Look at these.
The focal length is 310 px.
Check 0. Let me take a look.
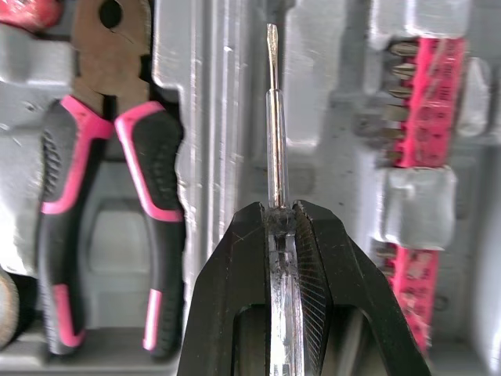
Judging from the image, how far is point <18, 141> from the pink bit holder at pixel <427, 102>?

15.0 centimeters

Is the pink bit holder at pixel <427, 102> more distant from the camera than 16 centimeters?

Nope

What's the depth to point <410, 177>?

11.6 centimeters

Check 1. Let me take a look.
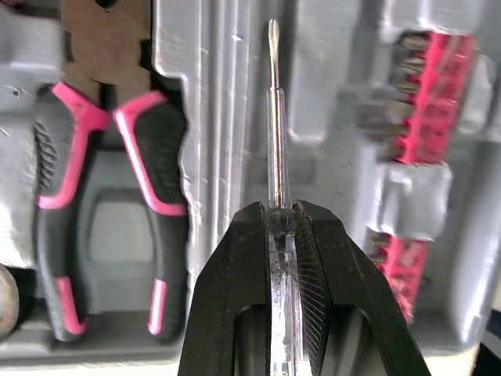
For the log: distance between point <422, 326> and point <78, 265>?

15.8 centimeters

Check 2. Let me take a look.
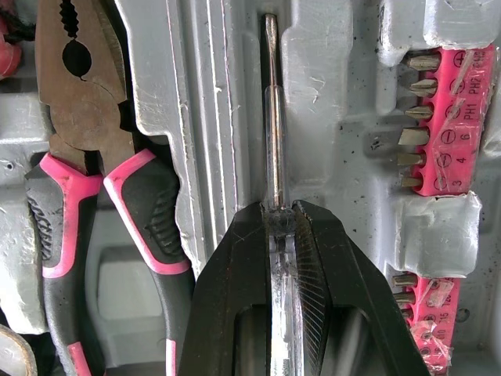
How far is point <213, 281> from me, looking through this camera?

6.6 centimeters

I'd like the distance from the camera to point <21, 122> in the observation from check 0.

11.4 centimeters

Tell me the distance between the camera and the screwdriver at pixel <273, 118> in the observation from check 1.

10.5 centimeters

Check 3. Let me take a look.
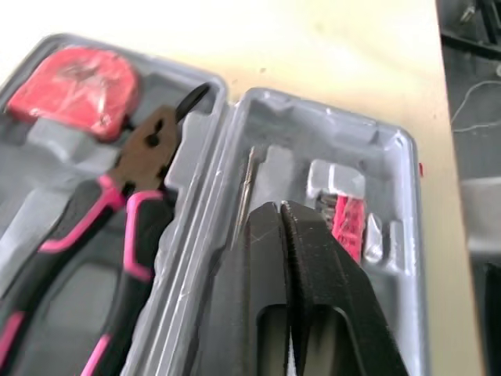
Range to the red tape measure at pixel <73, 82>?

17.0 centimeters

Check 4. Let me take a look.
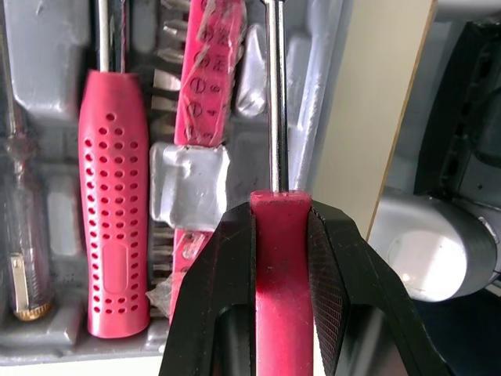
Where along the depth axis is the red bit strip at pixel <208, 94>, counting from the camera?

10.2 centimeters

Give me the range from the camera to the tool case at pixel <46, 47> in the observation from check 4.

8.7 centimeters

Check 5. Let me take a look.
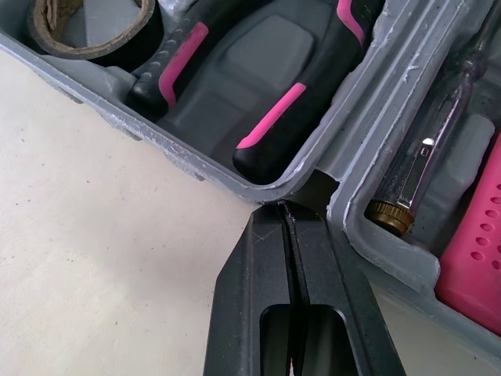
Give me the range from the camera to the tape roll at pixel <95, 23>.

10.5 centimeters

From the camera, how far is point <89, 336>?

9.1 centimeters

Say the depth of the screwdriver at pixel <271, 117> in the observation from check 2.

9.6 centimeters

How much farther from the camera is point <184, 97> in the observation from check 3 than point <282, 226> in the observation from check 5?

10.9 centimeters

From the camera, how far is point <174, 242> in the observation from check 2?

10.6 centimeters

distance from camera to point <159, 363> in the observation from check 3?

12.1 centimeters

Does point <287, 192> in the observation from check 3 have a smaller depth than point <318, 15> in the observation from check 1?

Nope

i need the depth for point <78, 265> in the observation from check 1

12.0 centimeters

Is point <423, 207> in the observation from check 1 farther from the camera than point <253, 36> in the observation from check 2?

Yep

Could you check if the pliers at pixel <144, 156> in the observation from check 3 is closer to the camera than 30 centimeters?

Yep

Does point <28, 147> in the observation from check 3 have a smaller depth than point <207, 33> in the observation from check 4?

Nope

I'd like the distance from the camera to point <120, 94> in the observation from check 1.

10.1 centimeters

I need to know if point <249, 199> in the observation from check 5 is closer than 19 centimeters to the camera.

Yep

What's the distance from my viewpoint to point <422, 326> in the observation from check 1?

14.7 centimeters

